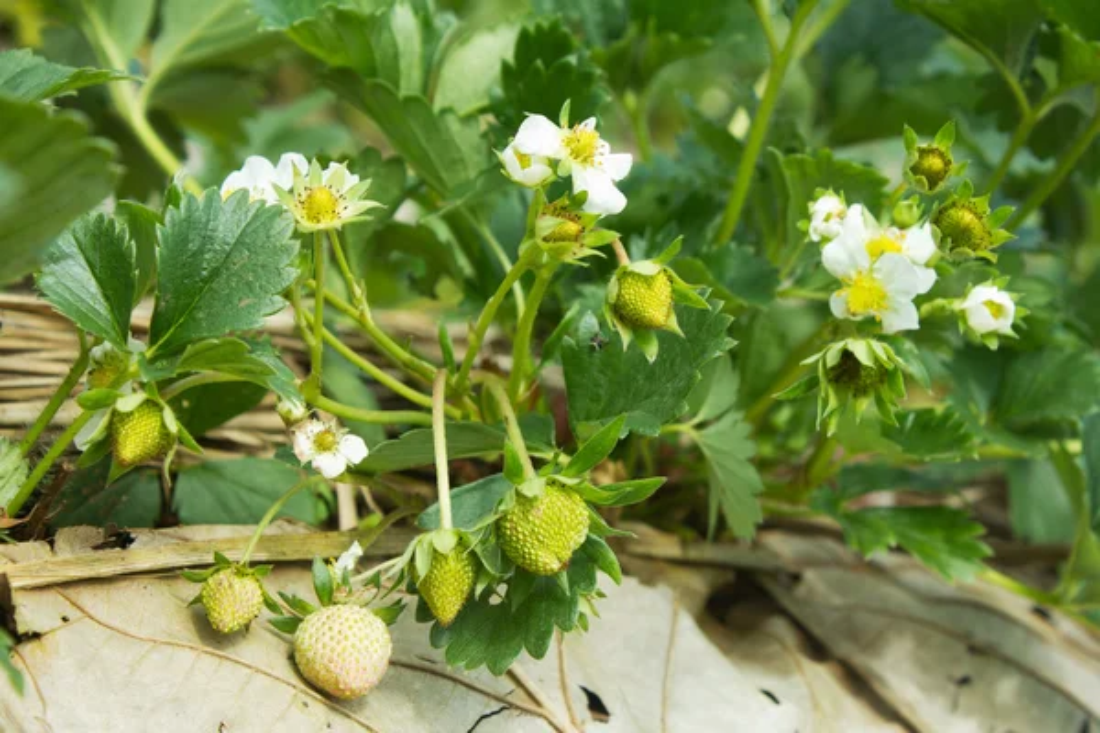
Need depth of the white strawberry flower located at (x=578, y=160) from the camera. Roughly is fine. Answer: about 0.37 m
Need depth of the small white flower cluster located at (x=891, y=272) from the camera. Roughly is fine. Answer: about 0.38 m
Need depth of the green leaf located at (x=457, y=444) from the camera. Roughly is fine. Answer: about 0.40 m
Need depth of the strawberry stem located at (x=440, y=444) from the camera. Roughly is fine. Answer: about 0.38 m
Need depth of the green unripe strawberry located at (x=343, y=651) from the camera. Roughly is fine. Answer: about 0.37 m
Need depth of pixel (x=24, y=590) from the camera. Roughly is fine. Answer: about 0.37 m
